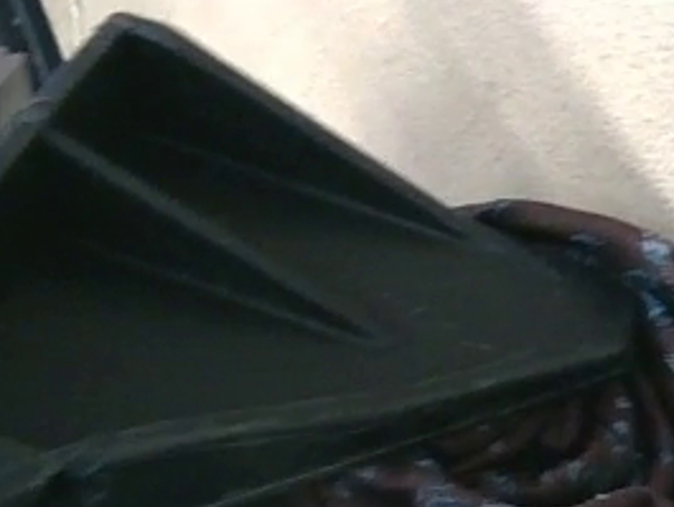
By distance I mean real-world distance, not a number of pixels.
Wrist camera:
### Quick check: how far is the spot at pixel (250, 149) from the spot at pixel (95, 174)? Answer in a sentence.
Between the spot at pixel (250, 149) and the spot at pixel (95, 174), the distance is 0.024 metres.

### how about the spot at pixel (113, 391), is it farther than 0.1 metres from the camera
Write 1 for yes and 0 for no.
1

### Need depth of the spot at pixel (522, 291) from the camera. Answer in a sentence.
In camera coordinates, the spot at pixel (522, 291) has a depth of 0.149 metres.

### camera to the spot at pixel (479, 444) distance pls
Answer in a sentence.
The estimated depth of the spot at pixel (479, 444) from the camera is 0.146 metres.

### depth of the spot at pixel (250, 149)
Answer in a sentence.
The range from the camera to the spot at pixel (250, 149) is 0.152 metres.

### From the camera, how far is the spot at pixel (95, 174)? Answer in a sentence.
The image puts the spot at pixel (95, 174) at a depth of 0.135 metres.

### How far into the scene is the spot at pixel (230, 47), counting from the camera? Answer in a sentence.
Relative to the camera, the spot at pixel (230, 47) sits at a depth of 0.296 metres.

